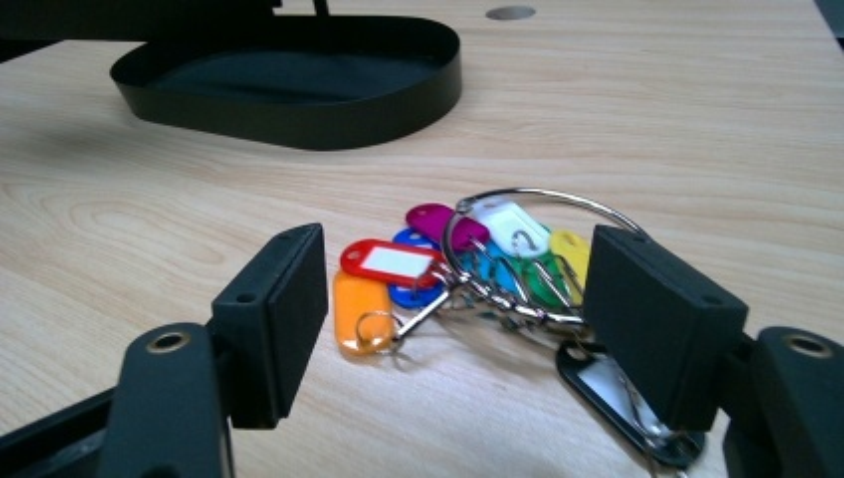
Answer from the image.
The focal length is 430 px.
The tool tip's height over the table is fifty-one millimetres.
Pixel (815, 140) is zero millimetres above the table.
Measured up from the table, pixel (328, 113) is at twenty-four millimetres.
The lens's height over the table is one hundred thirty-two millimetres.
